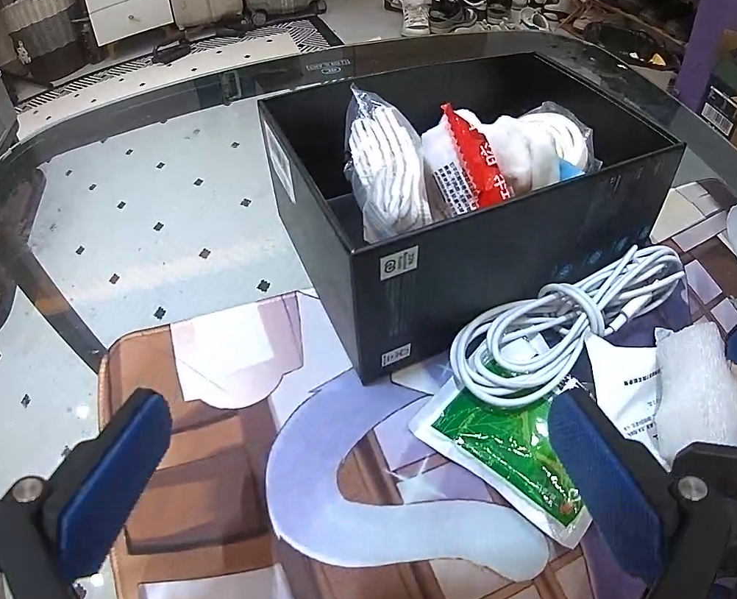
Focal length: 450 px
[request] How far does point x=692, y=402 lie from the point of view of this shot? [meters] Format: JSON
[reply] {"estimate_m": 0.130}
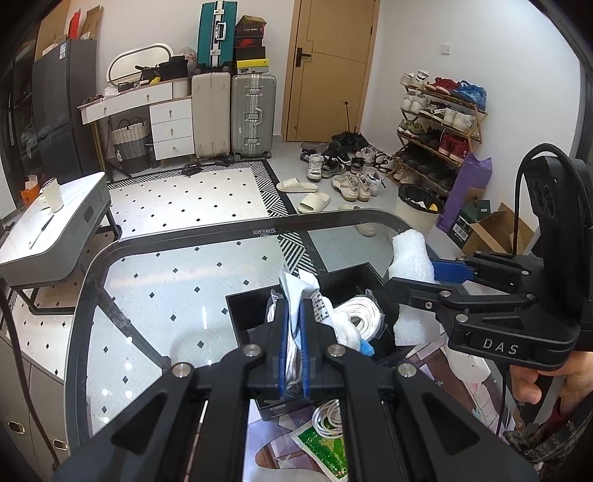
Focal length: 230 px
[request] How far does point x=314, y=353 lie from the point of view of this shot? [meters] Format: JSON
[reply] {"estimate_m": 0.076}
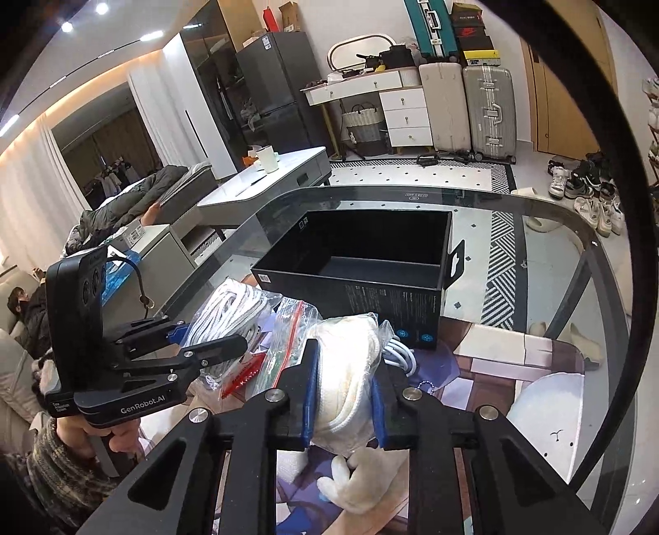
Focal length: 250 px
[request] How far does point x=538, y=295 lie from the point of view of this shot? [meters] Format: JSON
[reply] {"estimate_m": 0.655}
